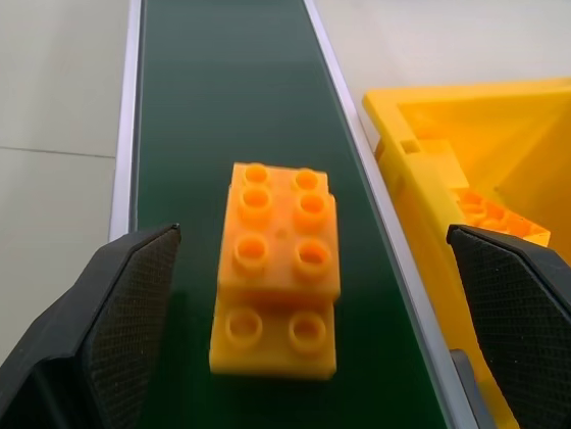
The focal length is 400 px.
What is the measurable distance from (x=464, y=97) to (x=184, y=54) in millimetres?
122

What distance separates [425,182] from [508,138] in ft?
0.30

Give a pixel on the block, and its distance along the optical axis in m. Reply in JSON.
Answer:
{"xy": [278, 265], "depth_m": 0.100}

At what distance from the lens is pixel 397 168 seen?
151 mm

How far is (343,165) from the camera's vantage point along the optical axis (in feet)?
0.49

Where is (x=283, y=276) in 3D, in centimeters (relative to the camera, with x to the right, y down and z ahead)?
(0.0, 1.5, 9.8)

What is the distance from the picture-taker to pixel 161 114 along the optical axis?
149 mm

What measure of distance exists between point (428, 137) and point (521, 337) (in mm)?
125

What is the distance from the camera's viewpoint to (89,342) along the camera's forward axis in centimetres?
5.7

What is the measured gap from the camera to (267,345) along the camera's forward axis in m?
0.10

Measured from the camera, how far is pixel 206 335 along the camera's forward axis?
110 mm

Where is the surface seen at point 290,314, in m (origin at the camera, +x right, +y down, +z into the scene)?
(0.001, 0.024, 0.100)

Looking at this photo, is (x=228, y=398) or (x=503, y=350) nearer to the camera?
(x=503, y=350)

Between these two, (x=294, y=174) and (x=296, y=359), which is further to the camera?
(x=294, y=174)

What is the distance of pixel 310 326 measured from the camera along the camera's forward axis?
0.323 ft

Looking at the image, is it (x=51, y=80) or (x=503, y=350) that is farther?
(x=51, y=80)

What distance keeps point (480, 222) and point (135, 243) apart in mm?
159

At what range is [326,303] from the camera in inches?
3.92
